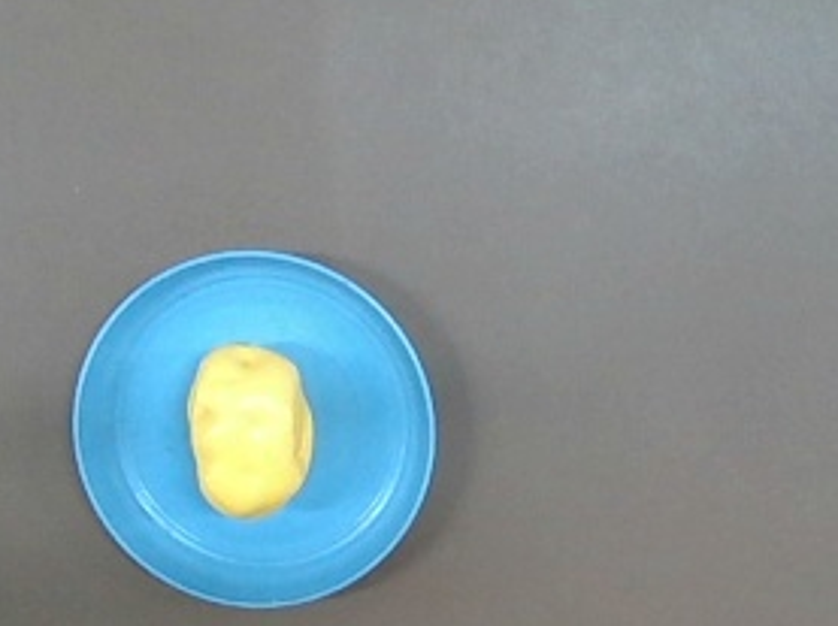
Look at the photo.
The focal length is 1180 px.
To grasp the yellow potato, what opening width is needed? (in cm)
6.2 cm
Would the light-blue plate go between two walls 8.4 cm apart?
No
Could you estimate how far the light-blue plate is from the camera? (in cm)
63.8 cm
